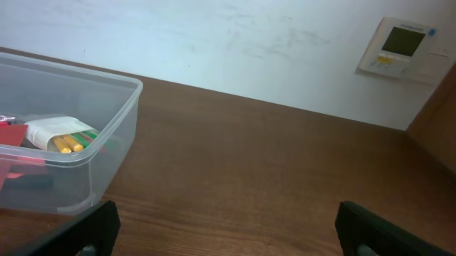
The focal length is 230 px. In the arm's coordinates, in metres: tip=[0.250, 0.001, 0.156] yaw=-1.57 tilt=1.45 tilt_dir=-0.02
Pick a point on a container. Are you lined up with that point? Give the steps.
Container: at (46, 87)
Going straight down, the gripper lands: below the image
Gap right in the image: about -0.256 m
Gap up in the image: about 0.260 m
Image right, in the arm's axes = (cos(yaw), sin(yaw)) = (cos(-1.57), sin(-1.57)) = (0.001, -1.000)
Image up, in the arm's axes = (-sin(yaw), cos(yaw)) = (1.000, 0.001)
Move = gap right * image right + gap up * image up = -0.256 * (0.001, -1.000) + 0.260 * (1.000, 0.001) = (0.260, 0.256) m
Target = tip + move = (0.250, 0.001) + (0.260, 0.256) = (0.510, 0.257) m
Distance to move = sqrt(0.260^2 + 0.256^2) = 0.365 m
Lined up (within 0.02 m)? 0.365 >= 0.02, so no
